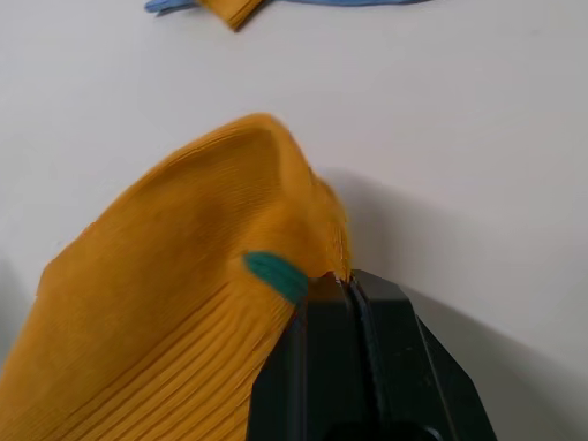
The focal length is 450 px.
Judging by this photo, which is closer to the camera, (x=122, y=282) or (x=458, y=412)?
(x=458, y=412)

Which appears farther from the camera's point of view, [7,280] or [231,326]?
[7,280]

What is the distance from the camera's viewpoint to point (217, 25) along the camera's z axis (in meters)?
0.220

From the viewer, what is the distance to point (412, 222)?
0.114 m

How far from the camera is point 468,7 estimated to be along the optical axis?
0.142m

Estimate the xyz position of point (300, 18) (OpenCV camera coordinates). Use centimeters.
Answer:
(0.3, -8.3, 18.7)

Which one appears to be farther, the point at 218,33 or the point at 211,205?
the point at 218,33

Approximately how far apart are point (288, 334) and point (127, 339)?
72 millimetres

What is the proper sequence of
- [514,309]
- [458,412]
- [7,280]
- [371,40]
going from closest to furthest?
[458,412], [514,309], [371,40], [7,280]

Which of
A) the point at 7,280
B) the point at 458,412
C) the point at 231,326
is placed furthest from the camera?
the point at 7,280

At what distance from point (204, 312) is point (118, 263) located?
27 millimetres

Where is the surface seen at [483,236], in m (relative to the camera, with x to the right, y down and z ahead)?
(0.044, 0.004, 0.104)

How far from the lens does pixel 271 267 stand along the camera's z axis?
0.369 ft

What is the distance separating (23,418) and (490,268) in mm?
128

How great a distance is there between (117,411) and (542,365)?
0.106m

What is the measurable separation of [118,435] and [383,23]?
155mm

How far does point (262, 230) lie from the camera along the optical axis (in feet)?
0.402

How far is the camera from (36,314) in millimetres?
127

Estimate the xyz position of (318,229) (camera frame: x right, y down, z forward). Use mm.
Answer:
(6, 2, 110)

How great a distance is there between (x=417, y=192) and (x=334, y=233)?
28 mm

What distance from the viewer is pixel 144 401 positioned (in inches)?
4.71

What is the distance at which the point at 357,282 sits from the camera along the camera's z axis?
0.092 m

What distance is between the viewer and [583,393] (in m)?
0.080
